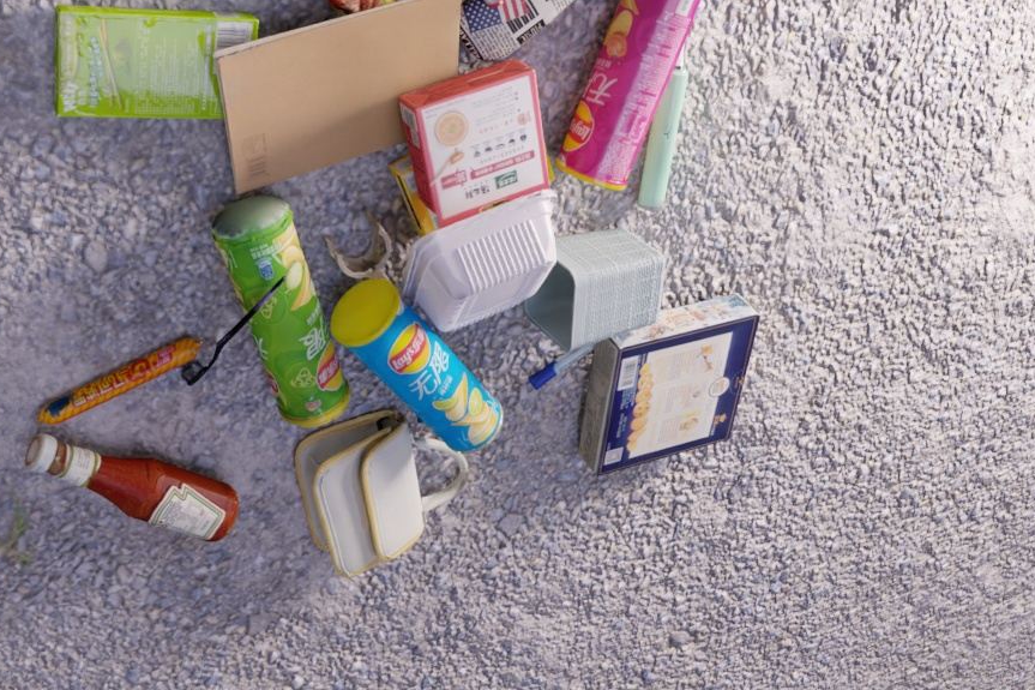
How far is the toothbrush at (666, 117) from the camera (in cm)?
106.0
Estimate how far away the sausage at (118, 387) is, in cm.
99.0
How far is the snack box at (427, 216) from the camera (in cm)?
101.5
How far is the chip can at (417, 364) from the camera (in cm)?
104.4
